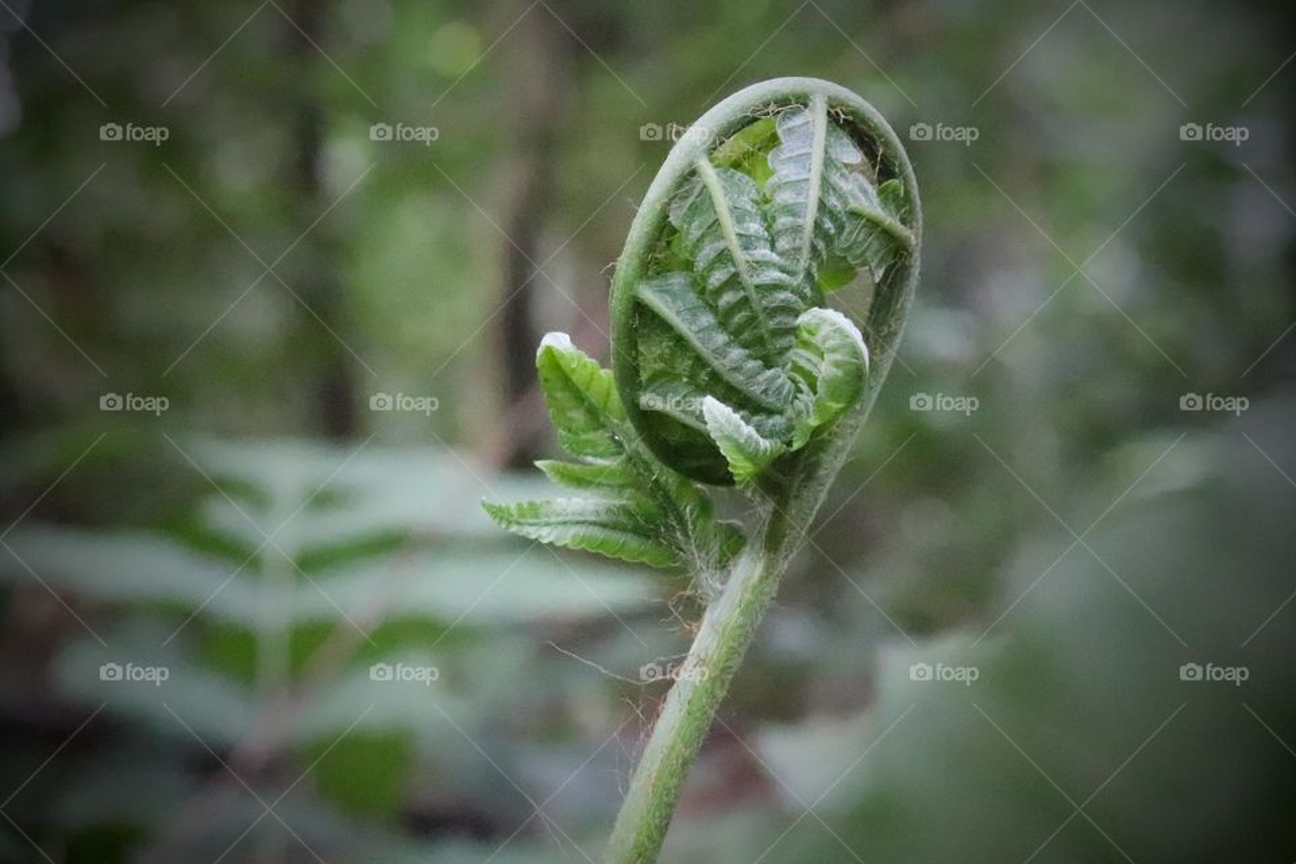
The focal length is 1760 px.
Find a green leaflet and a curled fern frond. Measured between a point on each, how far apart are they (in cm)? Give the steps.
Green leaflet: pixel (613, 479), depth ≈ 18.2 cm
Curled fern frond: pixel (763, 277), depth ≈ 17.0 cm
Difference in the image plane ≈ 2.5 cm
Depth difference = 18.2 − 17.0 = 1.2 cm
Total distance = √(difference in the image plane² + depth difference²) = √(2.5² + 1.2²) = 2.8 cm
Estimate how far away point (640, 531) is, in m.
0.180
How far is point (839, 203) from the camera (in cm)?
17.3
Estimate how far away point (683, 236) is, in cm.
17.0
